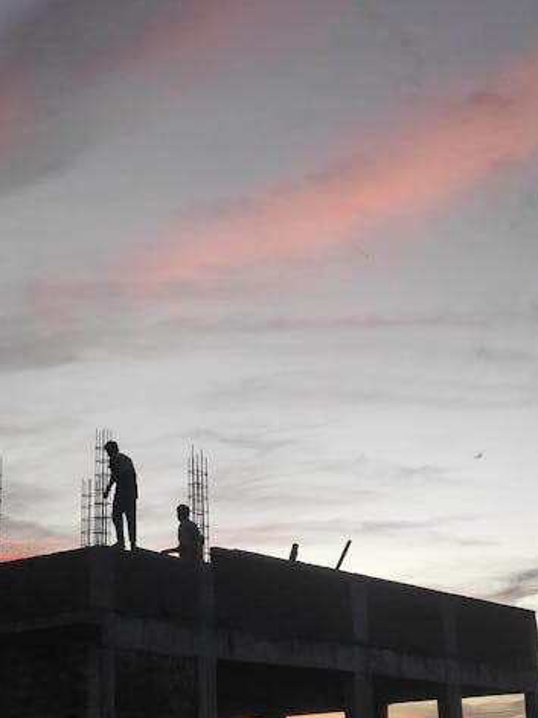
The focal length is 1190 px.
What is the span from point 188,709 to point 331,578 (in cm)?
547

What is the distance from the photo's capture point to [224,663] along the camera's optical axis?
24469 mm

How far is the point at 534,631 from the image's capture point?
3297 cm

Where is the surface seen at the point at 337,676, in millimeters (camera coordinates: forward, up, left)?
(26831, -7154, -1545)

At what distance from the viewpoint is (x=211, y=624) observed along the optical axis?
72.0ft

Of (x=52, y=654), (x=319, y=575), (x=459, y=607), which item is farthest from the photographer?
(x=459, y=607)

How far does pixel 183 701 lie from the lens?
824 inches

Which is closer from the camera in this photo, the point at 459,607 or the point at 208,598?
the point at 208,598

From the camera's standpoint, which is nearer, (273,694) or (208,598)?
(208,598)

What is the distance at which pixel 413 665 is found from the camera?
27.3m

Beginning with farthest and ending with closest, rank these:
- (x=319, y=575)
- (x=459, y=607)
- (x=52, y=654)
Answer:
1. (x=459, y=607)
2. (x=319, y=575)
3. (x=52, y=654)

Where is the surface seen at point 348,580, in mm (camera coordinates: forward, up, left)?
(25974, -4832, -1728)

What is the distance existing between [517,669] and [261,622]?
11256 millimetres

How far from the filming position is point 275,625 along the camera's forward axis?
23.5 meters

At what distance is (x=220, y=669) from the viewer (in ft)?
83.6

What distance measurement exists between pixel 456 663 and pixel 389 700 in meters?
4.86

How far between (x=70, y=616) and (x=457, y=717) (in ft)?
41.1

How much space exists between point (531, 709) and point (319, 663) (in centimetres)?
1040

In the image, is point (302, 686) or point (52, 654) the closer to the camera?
point (52, 654)

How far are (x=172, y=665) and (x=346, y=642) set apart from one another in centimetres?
564

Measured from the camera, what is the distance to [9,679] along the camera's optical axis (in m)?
20.6

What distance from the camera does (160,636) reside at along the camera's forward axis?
20747 millimetres

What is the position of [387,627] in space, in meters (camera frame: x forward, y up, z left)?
(26.81, -6.05, -2.68)
